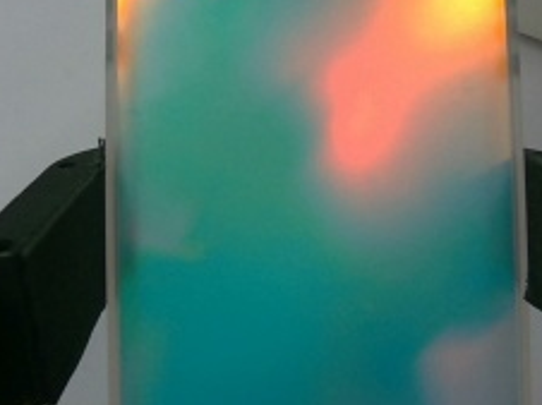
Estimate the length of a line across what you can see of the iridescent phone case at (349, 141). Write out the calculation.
Actual span: about 6.4 cm
Edge pixels: (109, 141), (514, 141)
Span in the image = 514 - 109 = 405 px
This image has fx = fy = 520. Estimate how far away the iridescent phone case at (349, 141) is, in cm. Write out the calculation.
Depth = focal length * actual span / span in the image = 520 * 6.4 / 405 = 8.2 cm
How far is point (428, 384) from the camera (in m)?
0.083
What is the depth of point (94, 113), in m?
0.264
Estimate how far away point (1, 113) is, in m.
0.267
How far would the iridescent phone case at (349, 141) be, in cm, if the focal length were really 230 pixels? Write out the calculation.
Depth = focal length * actual span / span in the image = 230 * 6.4 / 405 = 3.6 cm
